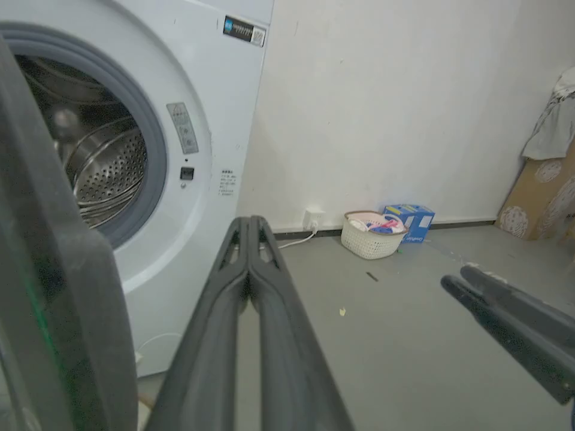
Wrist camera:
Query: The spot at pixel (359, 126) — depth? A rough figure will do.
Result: From the lens, the spot at pixel (359, 126) is about 130 centimetres away.
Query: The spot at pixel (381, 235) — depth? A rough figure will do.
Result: From the lens, the spot at pixel (381, 235) is about 139 centimetres away.
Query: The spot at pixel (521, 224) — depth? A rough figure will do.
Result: From the lens, the spot at pixel (521, 224) is about 233 centimetres away.
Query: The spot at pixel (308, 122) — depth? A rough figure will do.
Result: From the lens, the spot at pixel (308, 122) is about 116 centimetres away.
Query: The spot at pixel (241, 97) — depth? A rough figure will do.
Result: From the lens, the spot at pixel (241, 97) is about 44 centimetres away.
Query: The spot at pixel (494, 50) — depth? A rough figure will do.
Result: From the lens, the spot at pixel (494, 50) is about 150 centimetres away.
